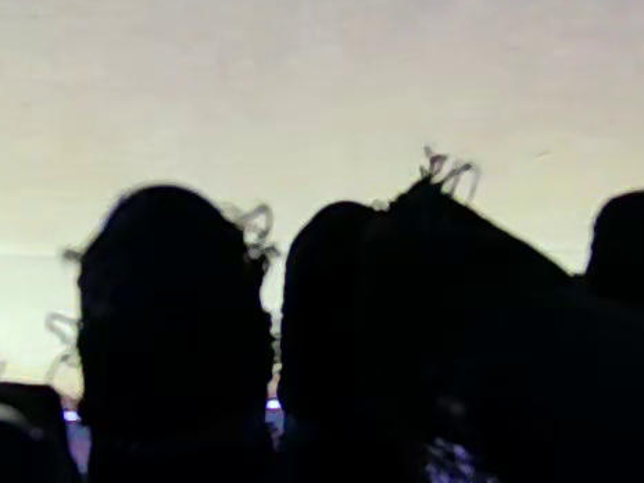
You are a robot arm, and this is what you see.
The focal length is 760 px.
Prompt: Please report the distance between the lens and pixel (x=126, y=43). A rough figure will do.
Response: Approximately 226 millimetres.

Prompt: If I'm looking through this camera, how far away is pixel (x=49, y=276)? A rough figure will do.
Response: It's roughly 247 millimetres from the lens.

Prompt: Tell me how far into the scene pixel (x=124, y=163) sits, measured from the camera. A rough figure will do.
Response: I'd estimate 239 millimetres.

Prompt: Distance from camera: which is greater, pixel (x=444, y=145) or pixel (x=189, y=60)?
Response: Pixel (x=444, y=145), it's more distant.

